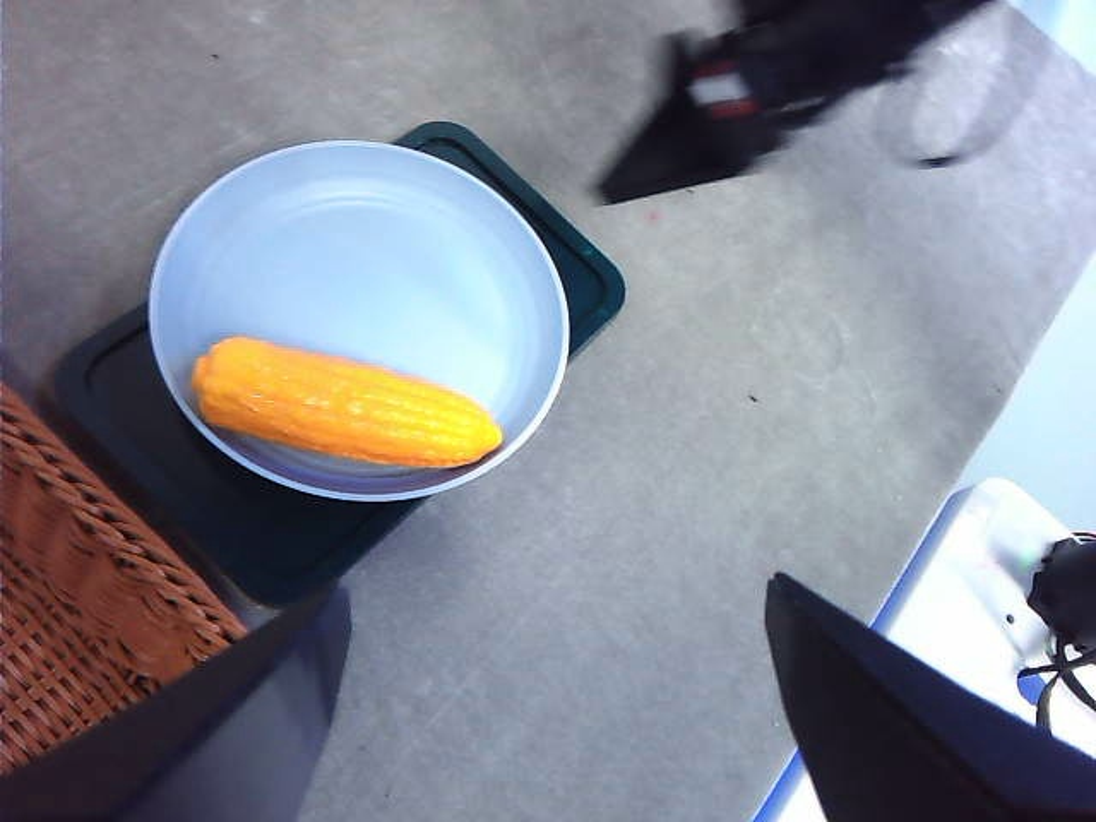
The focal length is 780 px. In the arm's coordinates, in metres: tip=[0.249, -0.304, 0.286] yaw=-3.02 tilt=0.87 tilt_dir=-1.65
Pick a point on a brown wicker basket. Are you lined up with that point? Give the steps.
Brown wicker basket: at (108, 617)
Going straight down, the gripper lands at: (431, 745)
Offset right in the picture ≈ -0.136 m
Offset up in the picture ≈ 0.044 m
Picture right, in the arm's axes = (cos(yaw), sin(yaw)) = (cos(-3.02), sin(-3.02)) = (-0.993, -0.121)
Picture up, in the arm's axes = (-sin(yaw), cos(yaw)) = (0.121, -0.993)
Move = offset right × picture right + offset up × picture up = -0.136 × (-0.993, -0.121) + 0.044 × (0.121, -0.993) = (0.140, -0.027) m
New position = tip + move = (0.249, -0.304) + (0.140, -0.027) = (0.389, -0.331) m
Length of the move = √(0.140² + (-0.027)²) = 0.143 m
Lined up (within 0.02 m)? 0.143 ≥ 0.02, so no
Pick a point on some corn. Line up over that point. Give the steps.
Corn: at (295, 398)
Going straight down, the gripper lands at: (431, 745)
Offset right in the picture ≈ -0.075 m
Offset up in the picture ≈ 0.136 m
Picture right, in the arm's axes = (cos(yaw), sin(yaw)) = (cos(-3.02), sin(-3.02)) = (-0.993, -0.121)
Picture up, in the arm's axes = (-sin(yaw), cos(yaw)) = (0.121, -0.993)
Move = offset right × picture right + offset up × picture up = -0.075 × (-0.993, -0.121) + 0.136 × (0.121, -0.993) = (0.091, -0.126) m
New position = tip + move = (0.249, -0.304) + (0.091, -0.126) = (0.340, -0.430) m
Length of the move = √(0.091² + (-0.126)²) = 0.155 m
Lined up before the move (within 0.02 m)? 0.155 ≥ 0.02, so no
